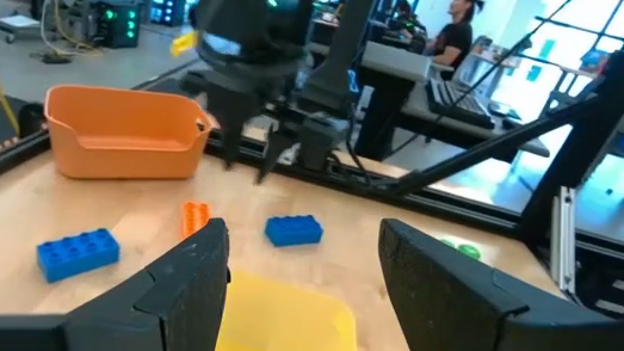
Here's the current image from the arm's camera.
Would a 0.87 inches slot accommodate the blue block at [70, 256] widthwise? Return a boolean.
False

